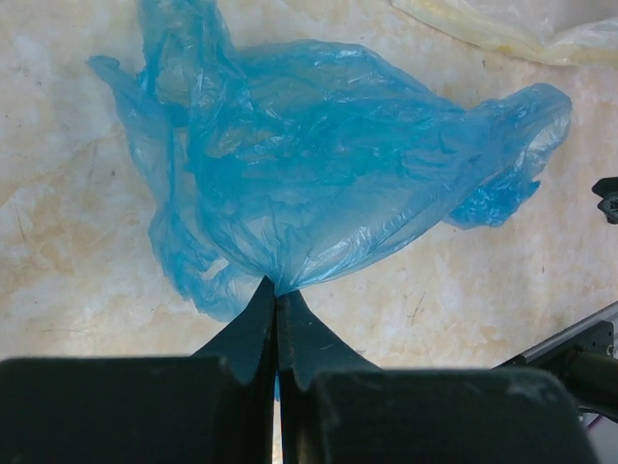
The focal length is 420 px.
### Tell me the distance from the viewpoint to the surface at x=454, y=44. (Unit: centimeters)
36.5 cm.

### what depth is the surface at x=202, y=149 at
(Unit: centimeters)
22.6 cm.

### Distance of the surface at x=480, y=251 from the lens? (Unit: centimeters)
41.5 cm.

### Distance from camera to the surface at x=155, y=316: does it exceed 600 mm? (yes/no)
No.

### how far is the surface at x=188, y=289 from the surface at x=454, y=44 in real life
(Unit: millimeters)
300 mm.

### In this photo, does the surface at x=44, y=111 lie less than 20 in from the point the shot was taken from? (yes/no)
Yes.

